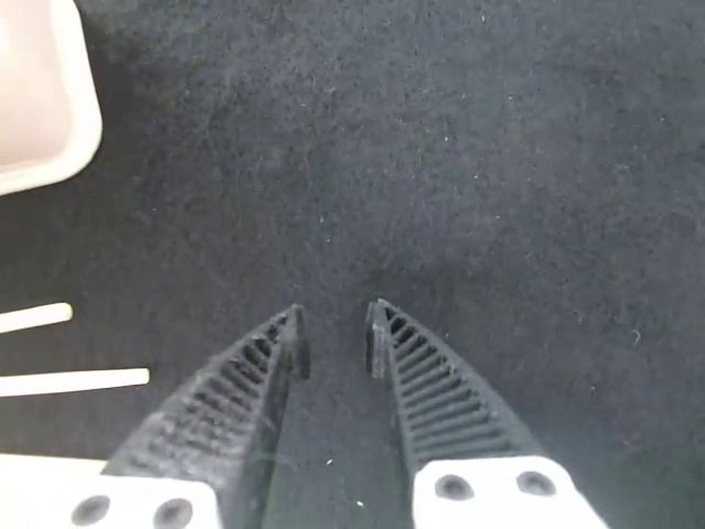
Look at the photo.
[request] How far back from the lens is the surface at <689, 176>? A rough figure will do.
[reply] Its depth is about 6 inches.
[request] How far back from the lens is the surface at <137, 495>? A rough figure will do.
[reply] Its depth is about 3 inches.
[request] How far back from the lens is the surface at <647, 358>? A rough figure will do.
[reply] Its depth is about 6 inches.
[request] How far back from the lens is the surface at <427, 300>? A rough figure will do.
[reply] Its depth is about 6 inches.
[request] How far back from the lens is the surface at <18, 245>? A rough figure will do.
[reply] Its depth is about 6 inches.
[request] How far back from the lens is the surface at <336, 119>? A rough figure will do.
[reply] Its depth is about 6 inches.
